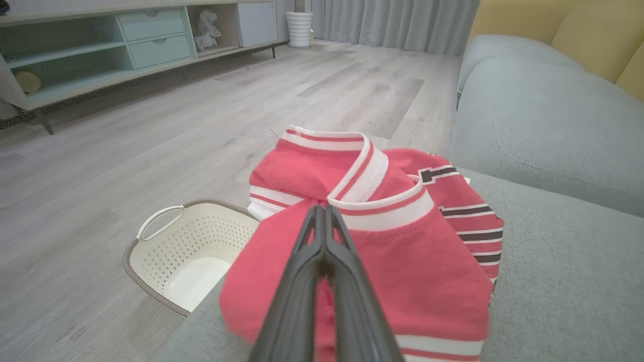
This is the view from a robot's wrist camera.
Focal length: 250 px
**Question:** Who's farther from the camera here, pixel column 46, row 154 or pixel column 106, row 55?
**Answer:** Pixel column 106, row 55

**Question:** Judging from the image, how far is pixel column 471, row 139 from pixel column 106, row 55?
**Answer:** 202 cm

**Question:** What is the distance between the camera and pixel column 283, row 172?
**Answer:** 22 cm

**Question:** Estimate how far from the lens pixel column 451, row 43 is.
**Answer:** 299 cm

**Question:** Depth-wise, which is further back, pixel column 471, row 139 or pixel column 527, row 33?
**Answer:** Pixel column 527, row 33

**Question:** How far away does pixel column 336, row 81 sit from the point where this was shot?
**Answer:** 195 cm

